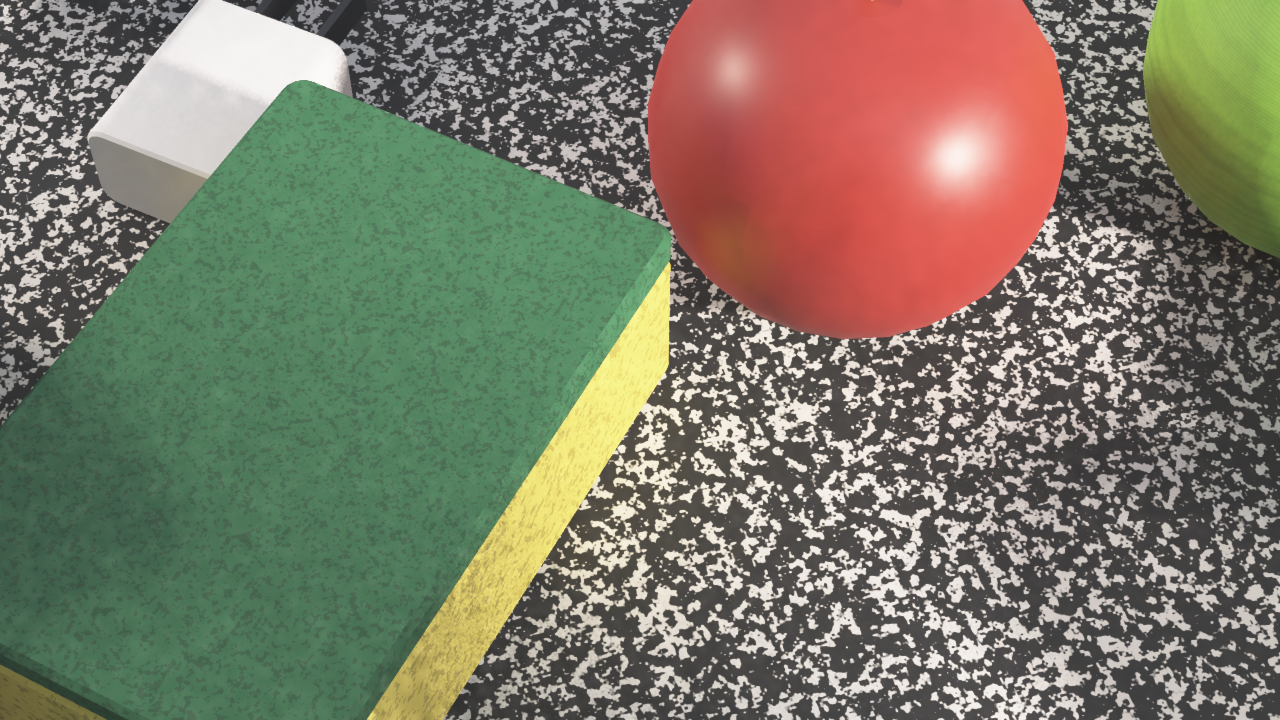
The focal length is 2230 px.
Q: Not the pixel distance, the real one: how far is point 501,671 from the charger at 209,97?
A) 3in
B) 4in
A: B
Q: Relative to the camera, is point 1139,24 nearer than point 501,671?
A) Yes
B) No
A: B
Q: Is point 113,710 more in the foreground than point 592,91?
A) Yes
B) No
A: A
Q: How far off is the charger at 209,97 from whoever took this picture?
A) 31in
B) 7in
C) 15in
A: C
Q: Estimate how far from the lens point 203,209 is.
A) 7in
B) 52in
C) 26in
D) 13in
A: D
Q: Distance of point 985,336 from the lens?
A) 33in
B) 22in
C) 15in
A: C
